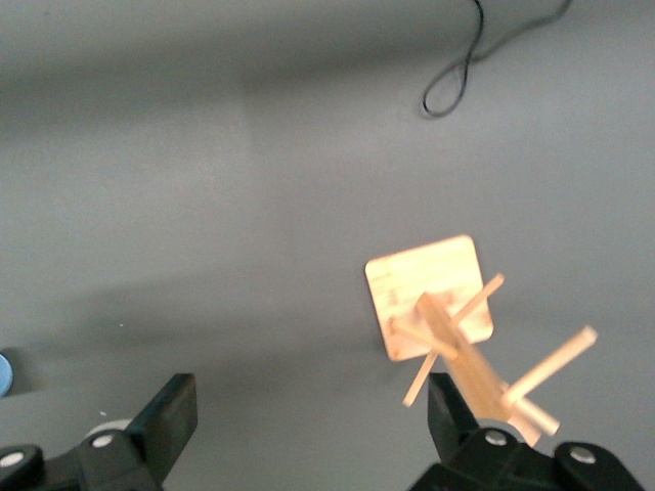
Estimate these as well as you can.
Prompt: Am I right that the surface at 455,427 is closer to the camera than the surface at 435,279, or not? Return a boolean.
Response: True

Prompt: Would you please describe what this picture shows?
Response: A black two-fingered gripper is over a grey surface near a light wooden stand with a square base and several pegs, with a looped black cable at the top and part of a light blue round object at the left edge.

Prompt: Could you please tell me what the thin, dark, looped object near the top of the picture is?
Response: A black cable

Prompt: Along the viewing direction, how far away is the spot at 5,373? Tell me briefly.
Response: 64.5 cm from the camera.

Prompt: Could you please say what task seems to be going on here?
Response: The gripper seems to be approaching or lining up with a wooden stand that has pegs.

